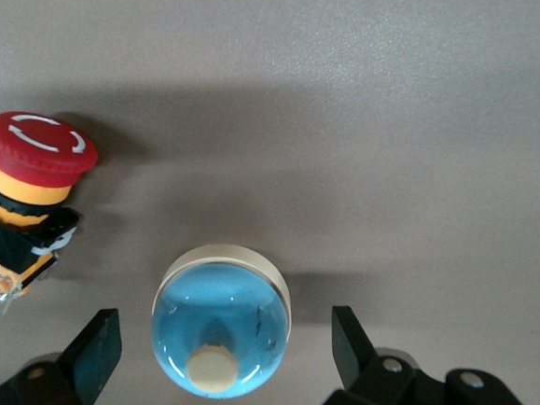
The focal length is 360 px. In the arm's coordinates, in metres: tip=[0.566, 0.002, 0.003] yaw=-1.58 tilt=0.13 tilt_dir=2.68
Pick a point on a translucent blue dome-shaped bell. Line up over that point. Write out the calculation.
Translucent blue dome-shaped bell: at (219, 328)
Where the gripper would land: (225, 313)
Offset right in the image ≈ 0.001 m
Offset up in the image ≈ 0.010 m (measured parallel to the ground, though from here the point appears below the landing spot)
Image right, in the arm's axes = (cos(yaw), sin(yaw)) = (cos(-1.58), sin(-1.58)) = (-0.009, -1.000)
Image up, in the arm's axes = (-sin(yaw), cos(yaw)) = (1.000, -0.009)
Move = offset right × image right + offset up × image up = 0.001 × (-0.009, -1.000) + 0.010 × (1.000, -0.009) = (0.010, -0.001) m
New position = tip + move = (0.566, 0.002) + (0.010, -0.001) = (0.576, 0.001) m
Distance to move = √(0.010² + (-0.001)²) = 0.010 m
Already lined up (within 0.02 m)? 0.010 < 0.02, so yes
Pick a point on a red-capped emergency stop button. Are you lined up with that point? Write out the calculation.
Red-capped emergency stop button: at (23, 195)
Where the gripper would land: (225, 313)
Offset right in the image ≈ -0.071 m
Offset up in the image ≈ 0.062 m
Image right, in the arm's axes = (cos(yaw), sin(yaw)) = (cos(-1.58), sin(-1.58)) = (-0.009, -1.000)
Image up, in the arm's axes = (-sin(yaw), cos(yaw)) = (1.000, -0.009)
Move = offset right × image right + offset up × image up = -0.071 × (-0.009, -1.000) + 0.062 × (1.000, -0.009) = (0.063, 0.070) m
New position = tip + move = (0.566, 0.002) + (0.063, 0.070) = (0.629, 0.072) m
Distance to move = √(0.063² + 0.070²) = 0.094 m
Lined up (within 0.02 m)? 0.094 ≥ 0.02, so no
